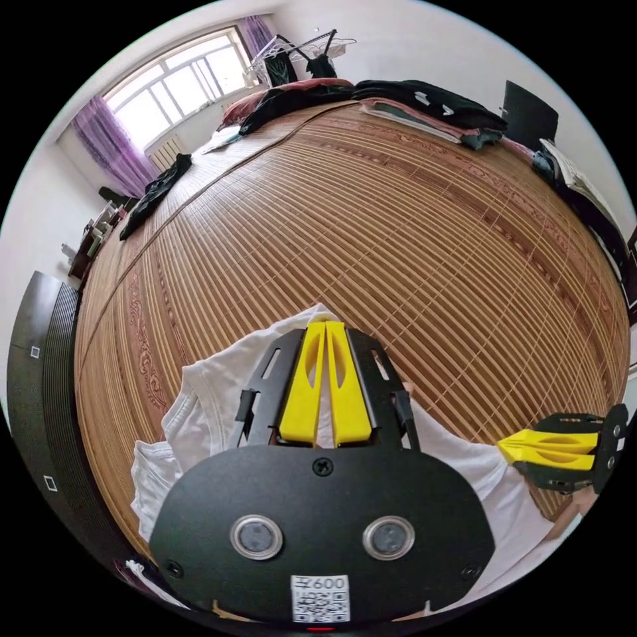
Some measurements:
hey which is further back, the spot at [443, 383] or the spot at [387, 452] the spot at [443, 383]
depth of the spot at [341, 482] 4.2cm
What is the direct line distance between the spot at [367, 389] and the spot at [448, 348]? 15.2cm
what is distance of the spot at [448, 348] to the camera 17.6cm
What depth would a depth sensor at the camera report for the spot at [367, 389]? 7.9cm
is the spot at [246, 339] further away than 30cm from cam no
